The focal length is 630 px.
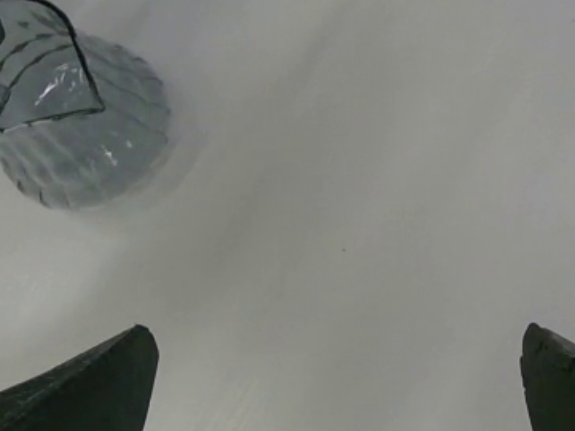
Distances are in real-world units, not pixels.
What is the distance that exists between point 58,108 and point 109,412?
0.926ft

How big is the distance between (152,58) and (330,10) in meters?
0.129

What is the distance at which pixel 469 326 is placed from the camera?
0.367 meters

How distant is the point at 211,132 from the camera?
42.9cm

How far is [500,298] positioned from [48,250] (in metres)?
0.287

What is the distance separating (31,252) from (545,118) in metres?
0.347

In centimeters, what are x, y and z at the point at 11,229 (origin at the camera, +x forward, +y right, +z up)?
(42.2, -17.6, -1.0)

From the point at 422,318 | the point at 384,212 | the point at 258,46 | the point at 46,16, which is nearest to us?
the point at 46,16

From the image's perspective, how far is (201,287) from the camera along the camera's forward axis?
395 millimetres

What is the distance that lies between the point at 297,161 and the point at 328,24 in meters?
0.106

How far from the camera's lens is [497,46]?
0.426 m

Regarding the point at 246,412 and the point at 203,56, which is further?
the point at 203,56

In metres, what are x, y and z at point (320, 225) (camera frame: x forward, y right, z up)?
(0.400, 0.022, -0.006)

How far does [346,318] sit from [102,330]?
0.150 m

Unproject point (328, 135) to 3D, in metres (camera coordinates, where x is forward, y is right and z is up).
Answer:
(0.419, 0.028, 0.052)

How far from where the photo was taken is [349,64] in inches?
17.09

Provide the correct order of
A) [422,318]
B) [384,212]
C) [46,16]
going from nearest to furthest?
1. [46,16]
2. [422,318]
3. [384,212]

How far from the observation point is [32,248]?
0.416 meters

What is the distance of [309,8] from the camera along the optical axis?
452 mm

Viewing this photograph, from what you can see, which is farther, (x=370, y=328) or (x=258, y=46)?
(x=258, y=46)

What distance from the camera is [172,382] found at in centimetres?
37.8

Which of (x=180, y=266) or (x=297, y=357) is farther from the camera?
(x=180, y=266)

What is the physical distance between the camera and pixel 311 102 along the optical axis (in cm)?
42.8
